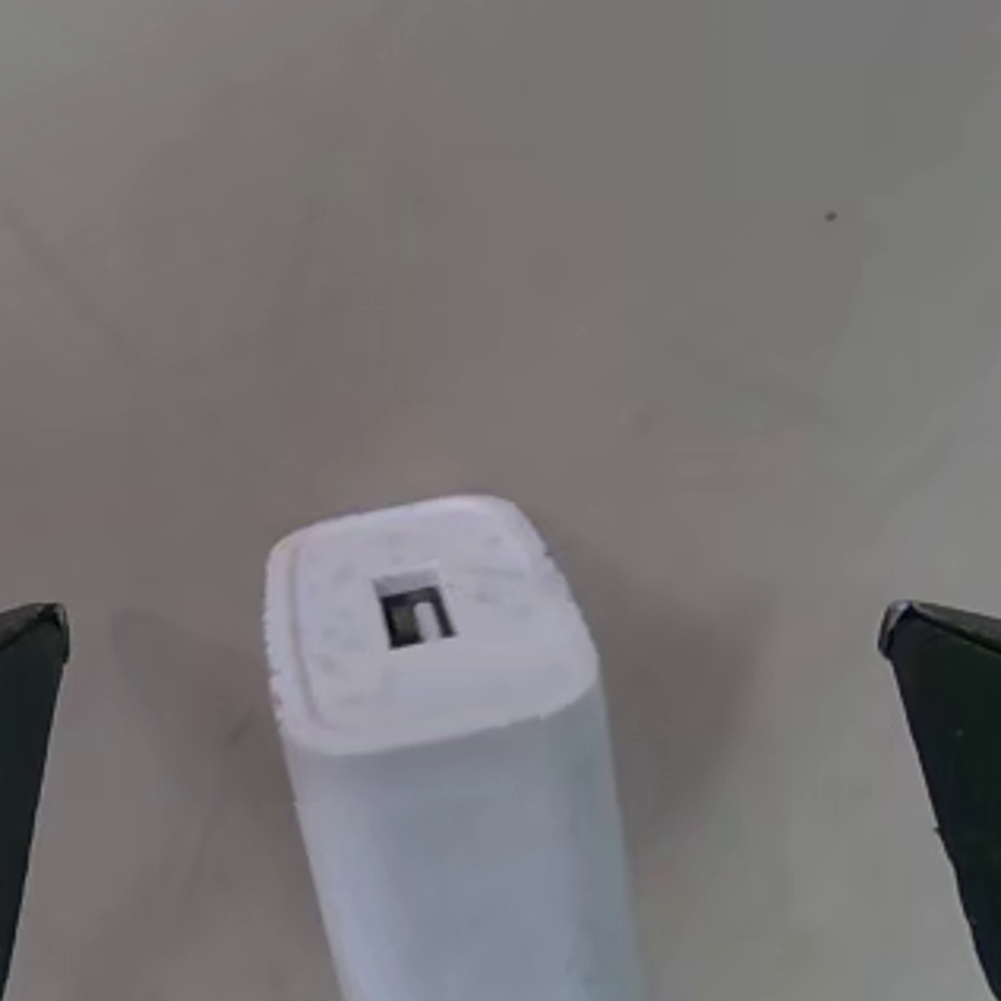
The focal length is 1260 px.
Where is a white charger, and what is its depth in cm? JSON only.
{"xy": [431, 652], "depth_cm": 9.4}
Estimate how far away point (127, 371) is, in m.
0.109
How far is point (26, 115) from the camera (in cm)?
10.0
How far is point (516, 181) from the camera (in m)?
0.105
